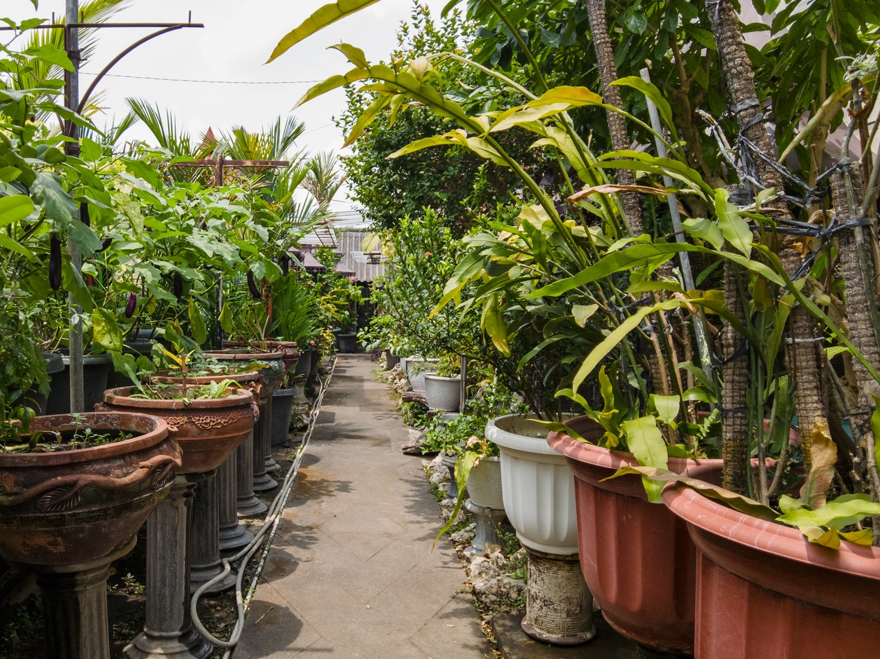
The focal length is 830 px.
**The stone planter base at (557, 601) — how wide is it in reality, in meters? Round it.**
0.18

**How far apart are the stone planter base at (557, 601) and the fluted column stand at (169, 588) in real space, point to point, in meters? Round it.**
1.07

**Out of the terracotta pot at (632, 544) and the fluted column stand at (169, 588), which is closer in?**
terracotta pot

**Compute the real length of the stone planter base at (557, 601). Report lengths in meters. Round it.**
0.26

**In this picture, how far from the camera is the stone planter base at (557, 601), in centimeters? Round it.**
230

